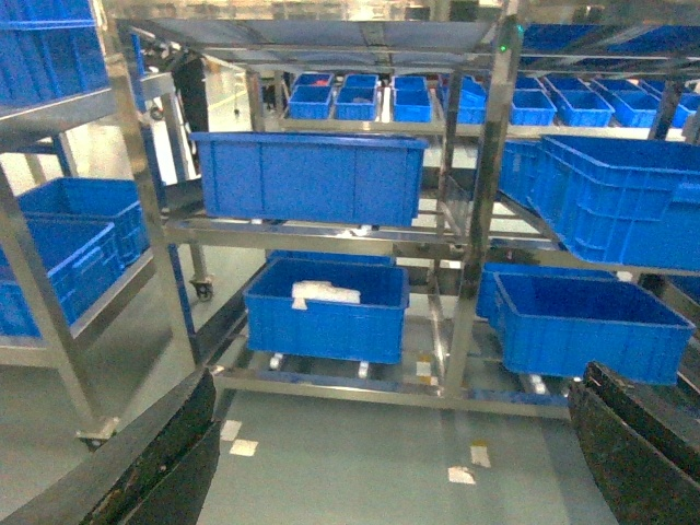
**Question:** Estimate depth: the point at column 22, row 70. Tell me briefly.
**Answer:** About 96.9 cm.

**Question:** Need to know the nearer one: the point at column 225, row 159 or the point at column 536, row 19. Tell me briefly.
**Answer:** Going with the point at column 536, row 19.

**Question:** How far would I have to move to get from the point at column 454, row 405 to the point at column 106, row 28 in a straight line? Tell me briefly.
**Answer:** The distance is about 103.5 cm.

**Question:** Could you work out the distance between the point at column 396, row 20 and the point at column 225, row 159? Tell me briefly.
**Answer:** Just about 41.8 cm.

